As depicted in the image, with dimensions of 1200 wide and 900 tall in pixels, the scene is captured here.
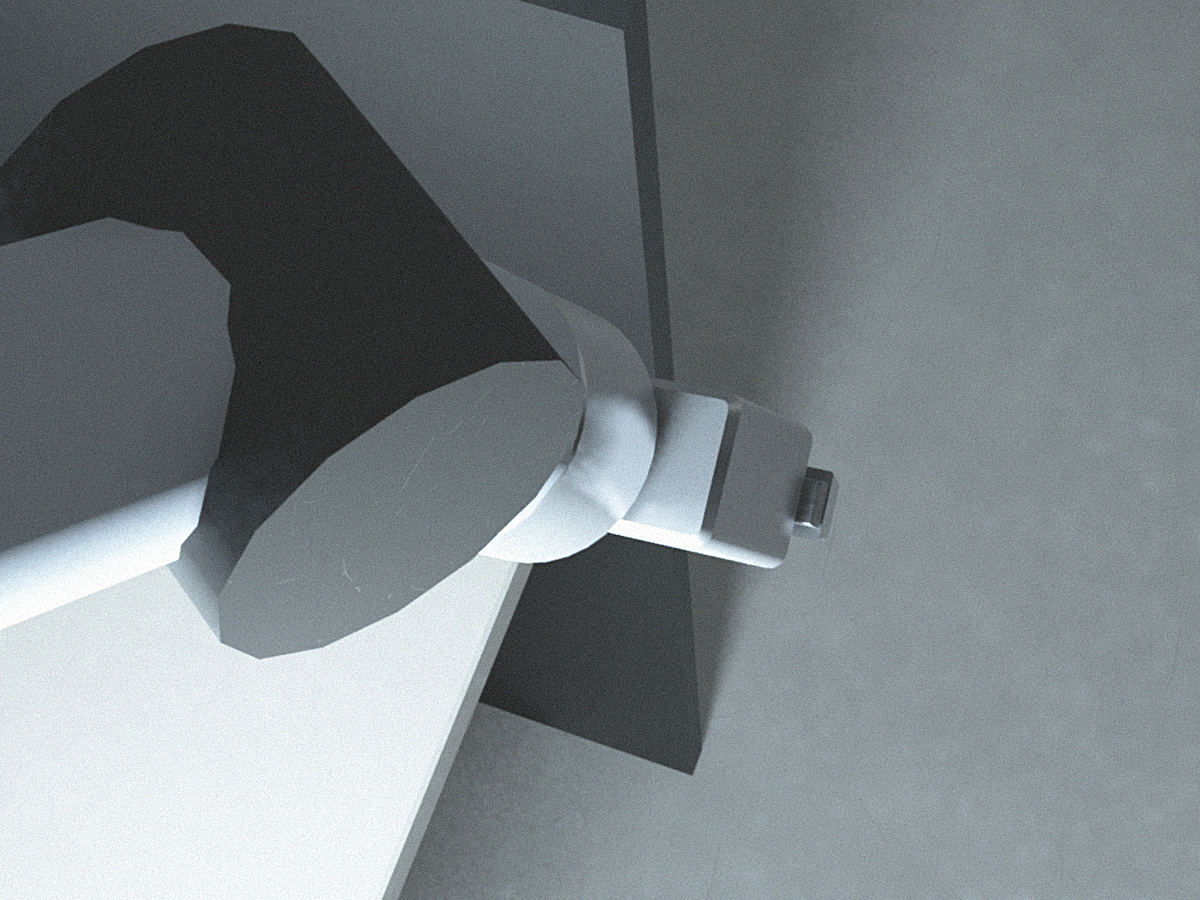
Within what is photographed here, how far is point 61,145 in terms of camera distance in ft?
1.390

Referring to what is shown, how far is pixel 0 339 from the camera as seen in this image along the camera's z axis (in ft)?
1.245

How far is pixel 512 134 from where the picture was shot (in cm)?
84.9

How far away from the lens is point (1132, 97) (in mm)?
1787

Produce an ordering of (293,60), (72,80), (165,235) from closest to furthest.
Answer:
(165,235)
(293,60)
(72,80)

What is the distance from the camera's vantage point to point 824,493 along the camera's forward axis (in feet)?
1.881

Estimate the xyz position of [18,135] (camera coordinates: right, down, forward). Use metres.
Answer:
(-0.252, -0.137, 1.016)

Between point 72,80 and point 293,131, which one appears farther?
point 72,80

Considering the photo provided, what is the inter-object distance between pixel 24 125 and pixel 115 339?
25.44 inches

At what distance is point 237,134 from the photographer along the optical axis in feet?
1.384

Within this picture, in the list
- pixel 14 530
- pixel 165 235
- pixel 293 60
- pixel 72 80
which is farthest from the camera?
pixel 72 80

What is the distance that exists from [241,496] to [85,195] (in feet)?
0.214

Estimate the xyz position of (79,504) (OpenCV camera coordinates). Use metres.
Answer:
(-0.085, 0.009, 0.384)

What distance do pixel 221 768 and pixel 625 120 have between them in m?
0.284

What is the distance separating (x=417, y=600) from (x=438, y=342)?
0.497m

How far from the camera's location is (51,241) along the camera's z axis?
40.6 centimetres

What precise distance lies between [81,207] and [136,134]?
0.054 ft

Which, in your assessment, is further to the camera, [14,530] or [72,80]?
[72,80]

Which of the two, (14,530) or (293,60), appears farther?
(293,60)

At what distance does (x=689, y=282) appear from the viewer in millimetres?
1748

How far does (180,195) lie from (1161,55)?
149.6 centimetres

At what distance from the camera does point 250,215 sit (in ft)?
1.355

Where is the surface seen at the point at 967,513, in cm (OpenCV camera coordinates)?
(26.1, 4.5, 166.2)
